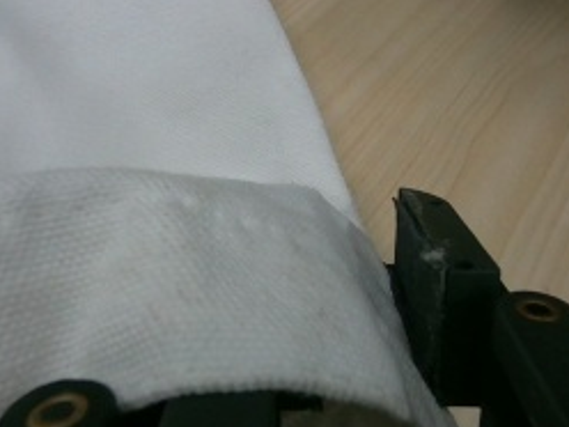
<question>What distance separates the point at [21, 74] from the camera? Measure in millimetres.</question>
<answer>Estimated at 129 mm.</answer>
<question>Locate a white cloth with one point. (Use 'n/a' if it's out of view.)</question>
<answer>[115, 290]</answer>
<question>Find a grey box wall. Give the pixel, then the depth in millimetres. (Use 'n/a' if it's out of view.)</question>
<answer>n/a</answer>
